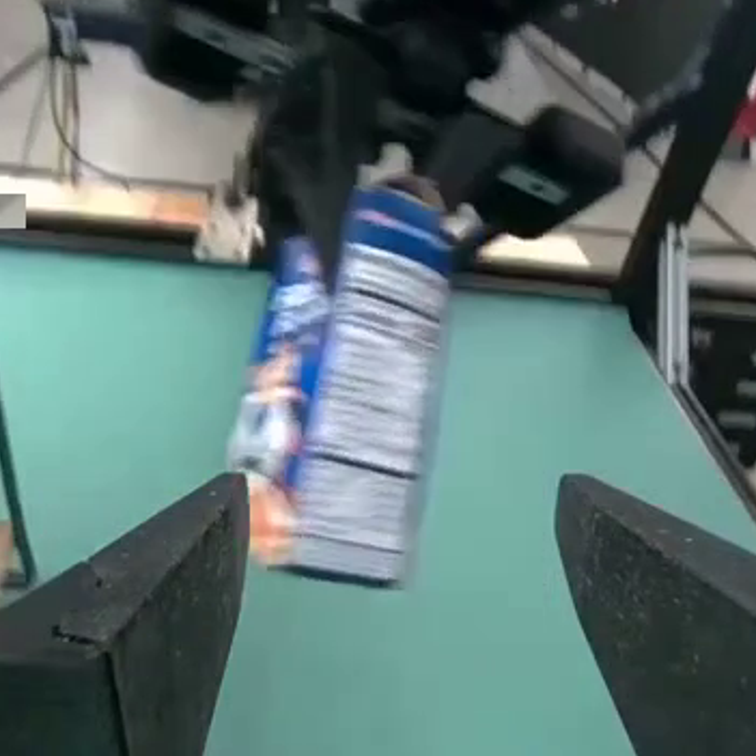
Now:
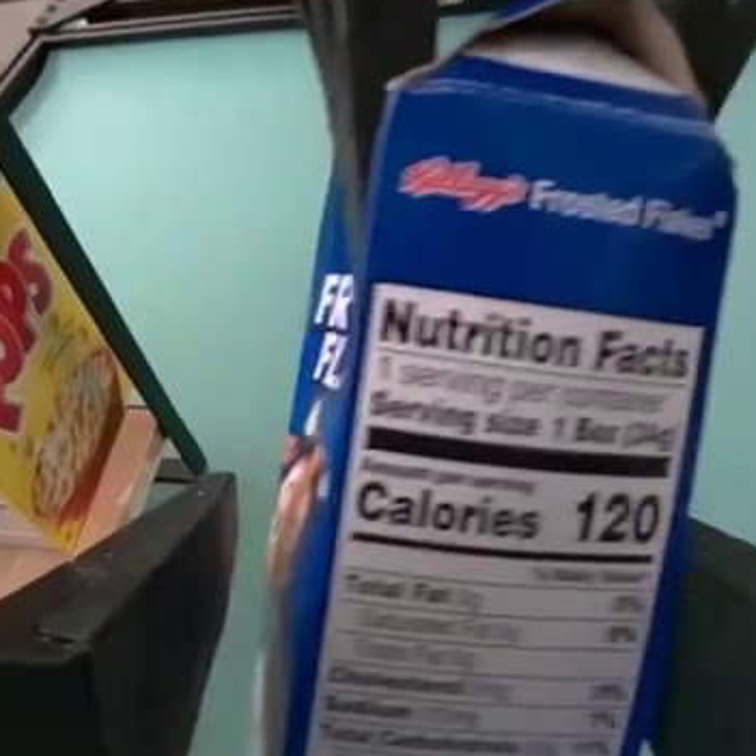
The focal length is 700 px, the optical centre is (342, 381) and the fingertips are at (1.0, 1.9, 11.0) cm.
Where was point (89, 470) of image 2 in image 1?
out of view
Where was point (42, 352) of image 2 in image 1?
out of view
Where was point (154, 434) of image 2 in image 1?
[9, 541]
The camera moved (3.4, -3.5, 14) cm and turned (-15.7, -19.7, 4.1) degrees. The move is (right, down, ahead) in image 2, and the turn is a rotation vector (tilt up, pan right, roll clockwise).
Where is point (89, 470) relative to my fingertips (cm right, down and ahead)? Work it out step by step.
In image 1: out of view, so can't triangulate
Depth ≈ 24.3 cm
Right of the camera = (x - centre x) · depth / focal length = (89 - 342) · 24.3 / 700 = -8.8 cm
Down from the camera = (y - centre y) · depth / focal length = (470 - 381) · 24.3 / 700 = 3.1 cm
From the fingertips = (right, down, depth) - fingertips = (-8.8, 3.1, 24.3) - (1.0, 1.9, 11.0) = (-9.8, 1.2, 13.3) cm
Between the fingers? no
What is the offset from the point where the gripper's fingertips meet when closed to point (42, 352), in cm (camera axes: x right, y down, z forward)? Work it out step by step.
In image 1: out of view, so can't triangulate
Depth ≈ 21.0 cm
Right of the camera = (x - centre x) · depth / focal length = (42 - 342) · 21.0 / 700 = -9.0 cm
Down from the camera = (y - centre y) · depth / focal length = (352 - 381) · 21.0 / 700 = -0.9 cm
From the fingertips = (right, down, depth) - fingertips = (-9.0, -0.9, 21.0) - (1.0, 1.9, 11.0) = (-10.0, -2.8, 10.0) cm
Between the fingers? no
